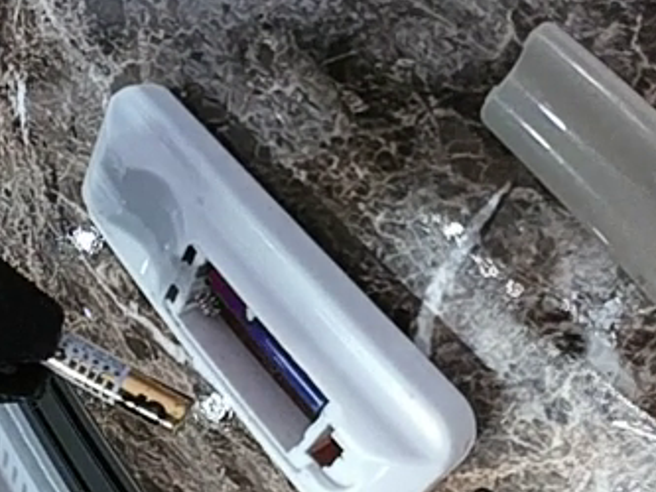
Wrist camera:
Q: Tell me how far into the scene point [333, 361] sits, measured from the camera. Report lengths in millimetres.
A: Approximately 140 mm.
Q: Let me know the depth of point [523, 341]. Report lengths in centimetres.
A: Approximately 13.2 cm.
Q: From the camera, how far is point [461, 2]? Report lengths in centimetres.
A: Approximately 12.6 cm.
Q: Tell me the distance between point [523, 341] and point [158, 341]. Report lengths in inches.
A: Approximately 4.9 in.
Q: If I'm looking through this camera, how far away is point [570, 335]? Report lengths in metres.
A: Approximately 0.125 m.
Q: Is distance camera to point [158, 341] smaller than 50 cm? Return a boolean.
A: True
